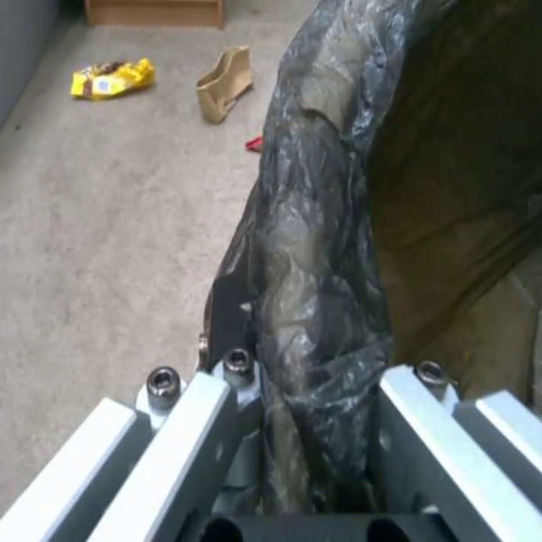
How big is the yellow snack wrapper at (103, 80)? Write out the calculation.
True size ≈ 18.6 cm
Edges: (72, 84), (154, 74)
Size in pixels = √((154 - 72)² + (84 - 74)²) = 83 px
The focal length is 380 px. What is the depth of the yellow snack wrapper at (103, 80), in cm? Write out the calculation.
Distance from the camera = focal length × true size / size in pixels = 380 × 18.6 / 83 = 85.2 cm
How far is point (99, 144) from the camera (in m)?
0.746
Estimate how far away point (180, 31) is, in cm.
105.5
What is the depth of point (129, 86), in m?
0.839
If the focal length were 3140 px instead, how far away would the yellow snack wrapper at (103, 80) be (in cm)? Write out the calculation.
Distance from the camera = focal length × true size / size in pixels = 3140 × 18.6 / 83 = 703.7 cm
